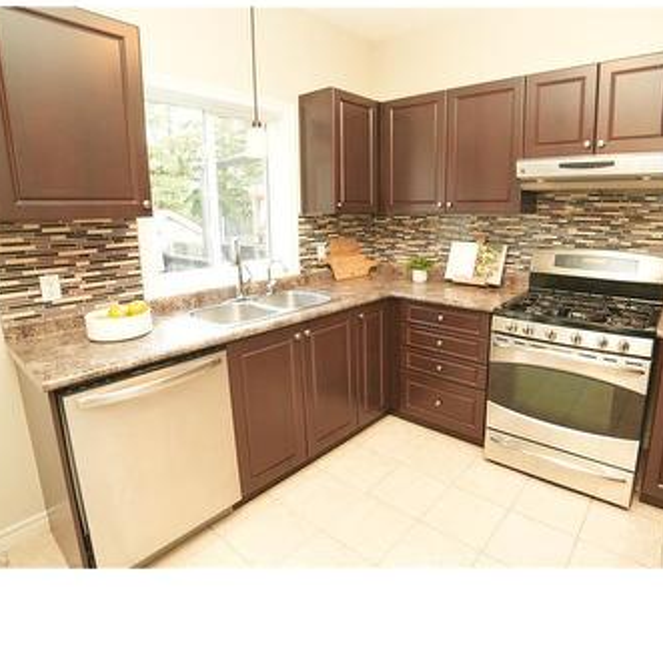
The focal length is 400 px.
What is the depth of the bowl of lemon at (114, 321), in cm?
158.7
